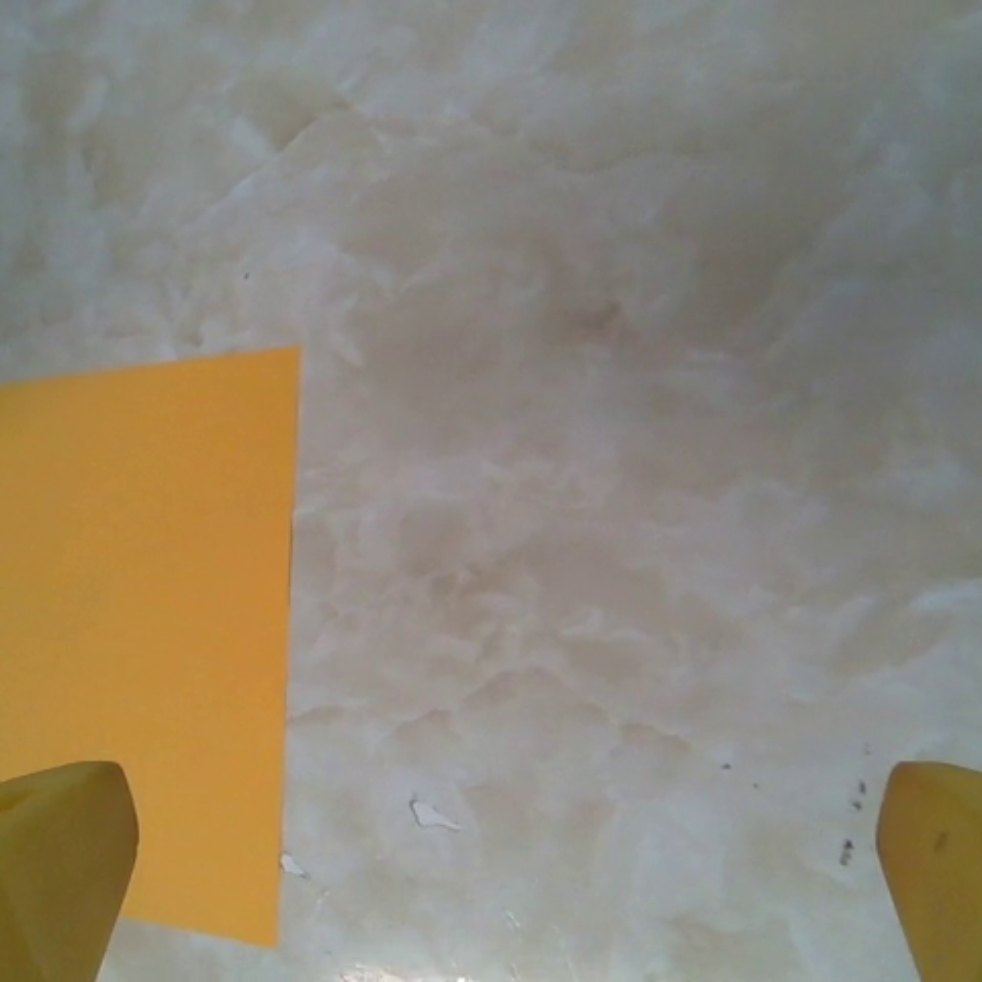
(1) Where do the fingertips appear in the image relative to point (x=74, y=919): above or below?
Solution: Above
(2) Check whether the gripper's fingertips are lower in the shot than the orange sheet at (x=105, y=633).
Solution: Yes
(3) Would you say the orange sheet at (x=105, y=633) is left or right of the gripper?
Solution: Left
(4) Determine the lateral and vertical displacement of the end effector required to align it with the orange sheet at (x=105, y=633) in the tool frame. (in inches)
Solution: Left by 5.7 inches and down by 3.9 inches
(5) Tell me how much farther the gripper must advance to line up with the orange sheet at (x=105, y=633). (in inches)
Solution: 6.8 inches
